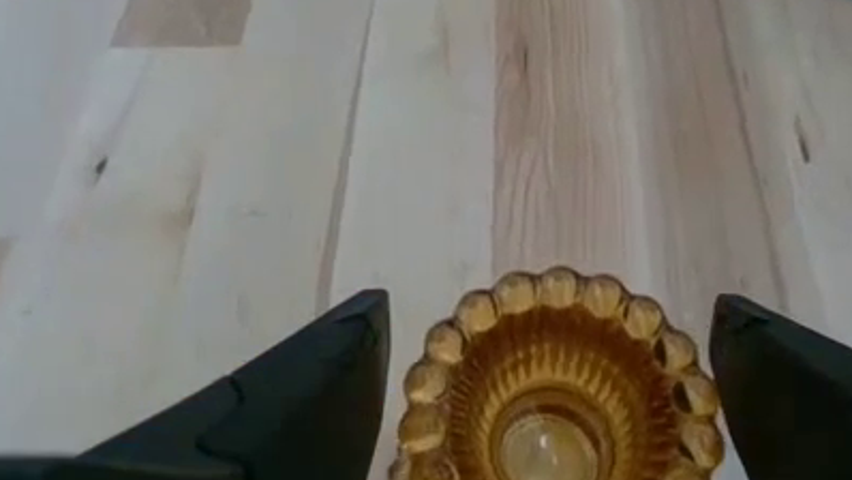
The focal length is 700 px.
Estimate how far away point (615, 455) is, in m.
0.09
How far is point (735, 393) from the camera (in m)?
0.10
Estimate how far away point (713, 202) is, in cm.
20.4
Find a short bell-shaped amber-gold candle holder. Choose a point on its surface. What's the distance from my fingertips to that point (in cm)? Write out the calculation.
Where the fingertips would meet: pixel (553, 321), depth ≈ 10.9 cm
Short bell-shaped amber-gold candle holder: pixel (559, 457), depth ≈ 9.4 cm
Ahead = object depth − fingertip depth = 9.4 − 10.9 = -1.5 cm
Right of the fingertips ≈ -0.1 cm
Down from the fingertips ≈ 1.6 cm
Distance = √(ahead² + right² + down²) = √((-1.5)² + (-0.1)² + 1.6²) = 2.2 cm
